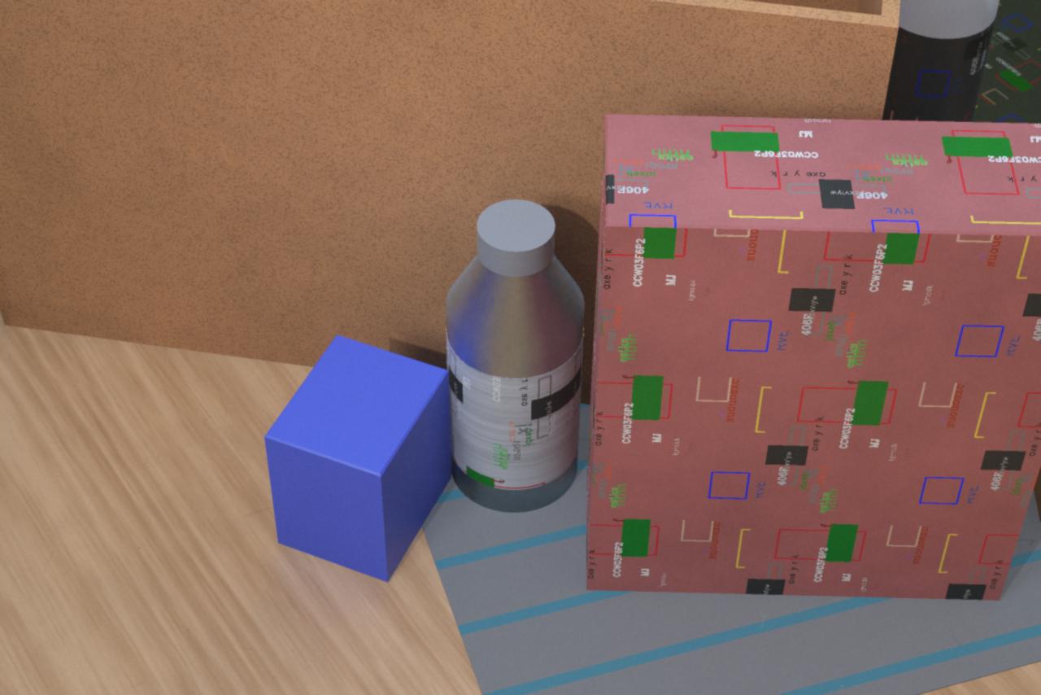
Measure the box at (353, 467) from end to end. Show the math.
Actual size ≈ 9.1 cm
Endpoints: (321, 558), (395, 353)
Size in pixels = √((395 − 321)² + (558 − 353)²) = 218 px
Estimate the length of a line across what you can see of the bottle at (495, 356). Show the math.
Actual size ≈ 5.4 cm
Endpoints: (446, 356), (581, 356)
Size in pixels = 581 − 446 = 135 px
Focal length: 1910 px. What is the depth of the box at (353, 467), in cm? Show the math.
Depth = focal length × actual size / size in pixels = 1910 × 9.1 / 218 = 79.7 cm
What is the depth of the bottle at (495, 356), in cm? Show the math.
Depth = focal length × actual size / size in pixels = 1910 × 5.4 / 135 = 76.4 cm
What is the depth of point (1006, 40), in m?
2.532
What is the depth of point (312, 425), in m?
0.756
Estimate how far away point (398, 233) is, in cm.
80.4
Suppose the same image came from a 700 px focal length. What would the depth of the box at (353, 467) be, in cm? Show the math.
Depth = focal length × actual size / size in pixels = 700 × 9.1 / 218 = 29.2 cm
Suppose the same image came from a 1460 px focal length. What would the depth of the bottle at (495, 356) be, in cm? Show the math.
Depth = focal length × actual size / size in pixels = 1460 × 5.4 / 135 = 58.4 cm
